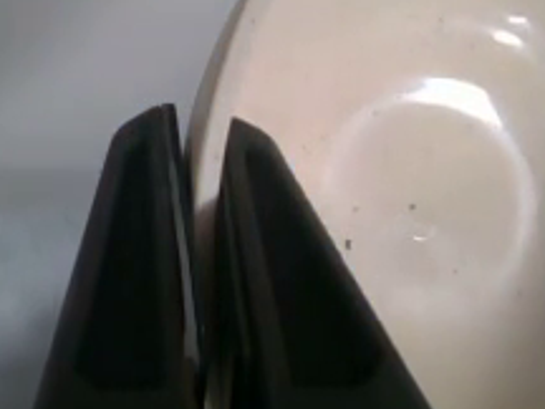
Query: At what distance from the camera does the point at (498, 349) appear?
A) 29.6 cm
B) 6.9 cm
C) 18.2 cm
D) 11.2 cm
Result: C) 18.2 cm
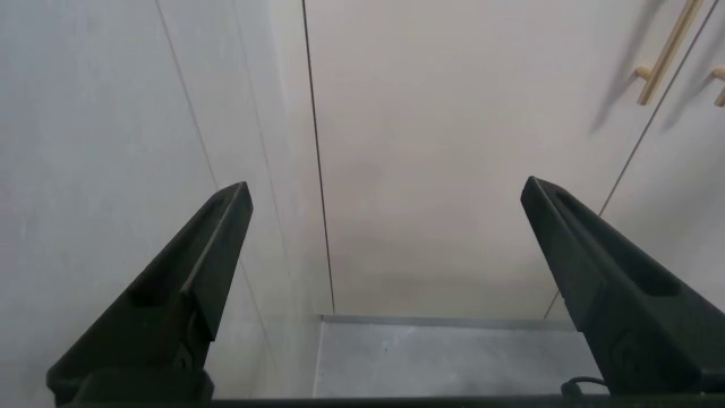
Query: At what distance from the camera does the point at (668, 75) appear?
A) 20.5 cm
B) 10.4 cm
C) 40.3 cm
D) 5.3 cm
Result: C) 40.3 cm
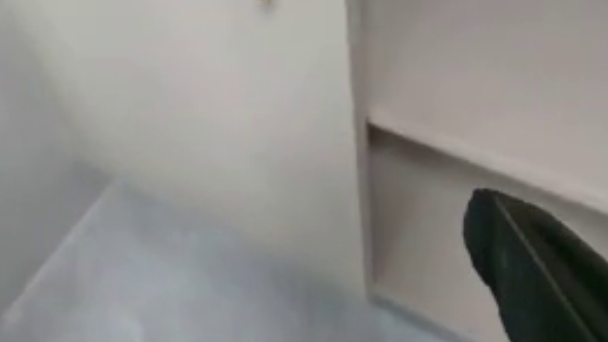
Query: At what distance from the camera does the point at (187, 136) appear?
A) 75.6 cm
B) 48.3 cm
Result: A) 75.6 cm
